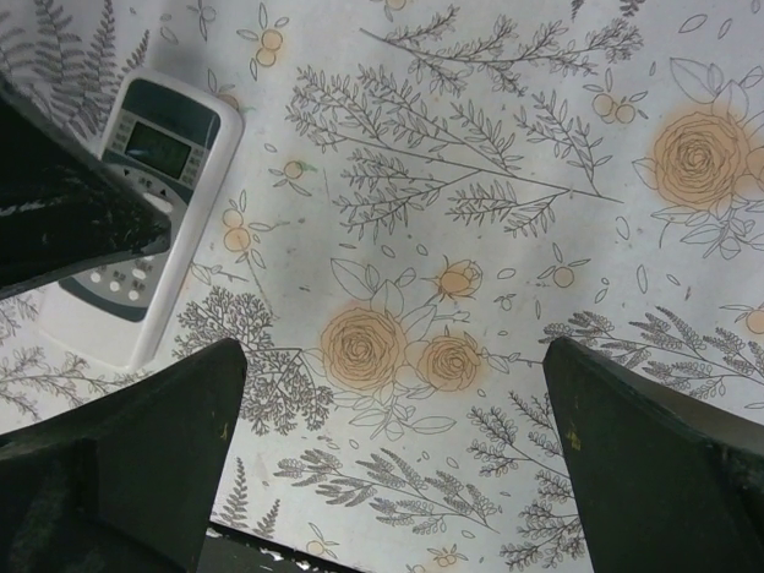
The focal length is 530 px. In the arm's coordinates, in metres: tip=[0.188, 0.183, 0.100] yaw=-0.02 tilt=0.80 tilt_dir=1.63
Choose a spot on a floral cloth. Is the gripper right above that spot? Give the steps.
Floral cloth: pixel (595, 163)
Where the gripper would land: (414, 308)
Offset right in the image ≈ 0.081 m
Offset up in the image ≈ 0.065 m
Image right, in the arm's axes = (cos(yaw), sin(yaw)) = (cos(-0.02), sin(-0.02)) = (1.000, -0.020)
Image up, in the arm's axes = (-sin(yaw), cos(yaw)) = (0.020, 1.000)
Move = offset right × image right + offset up × image up = 0.081 × (1.000, -0.020) + 0.065 × (0.020, 1.000) = (0.082, 0.063) m
Goal = tip + move = (0.188, 0.183) + (0.082, 0.063) = (0.270, 0.246) m
Length of the move = √(0.082² + 0.063²) = 0.103 m
Lined up (within 0.02 m)? 0.103 ≥ 0.02, so no
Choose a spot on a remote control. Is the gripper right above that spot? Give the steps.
Remote control: pixel (173, 129)
Where the gripper would land: (414, 308)
Offset right in the image ≈ -0.103 m
Offset up in the image ≈ 0.080 m
Image right, in the arm's axes = (cos(yaw), sin(yaw)) = (cos(-0.02), sin(-0.02)) = (1.000, -0.020)
Image up, in the arm's axes = (-sin(yaw), cos(yaw)) = (0.020, 1.000)
Move = offset right × image right + offset up × image up = -0.103 × (1.000, -0.020) + 0.080 × (0.020, 1.000) = (-0.101, 0.082) m
Goal = tip + move = (0.188, 0.183) + (-0.101, 0.082) = (0.087, 0.265) m
Length of the move = √((-0.101)² + 0.082²) = 0.130 m
Lined up (within 0.02 m)? 0.130 ≥ 0.02, so no
